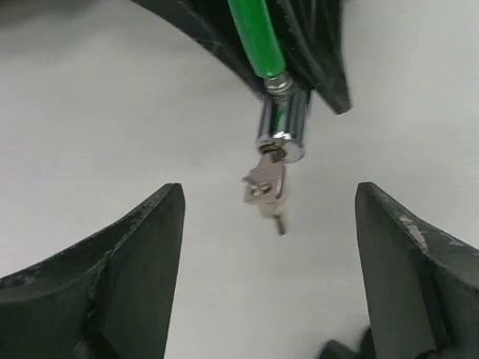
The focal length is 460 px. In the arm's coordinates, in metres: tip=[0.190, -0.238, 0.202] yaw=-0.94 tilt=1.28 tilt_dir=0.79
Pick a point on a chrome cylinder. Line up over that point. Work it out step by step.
Chrome cylinder: at (286, 110)
Going straight down, the gripper lands at: (404, 250)
Error right in the picture ≈ -0.006 m
Error up in the picture ≈ 0.040 m
Picture right, in the arm's axes = (cos(yaw), sin(yaw)) = (cos(-0.94), sin(-0.94)) = (0.590, -0.808)
Picture up, in the arm's axes = (-sin(yaw), cos(yaw)) = (0.808, 0.590)
Move = error right × picture right + error up × picture up = -0.006 × (0.590, -0.808) + 0.040 × (0.808, 0.590) = (0.029, 0.028) m
Goal = tip + move = (0.190, -0.238) + (0.029, 0.028) = (0.219, -0.210) m
Distance to move = √(0.029² + 0.028²) = 0.040 m
Lined up to begin with (within 0.02 m)? 0.040 ≥ 0.02, so no
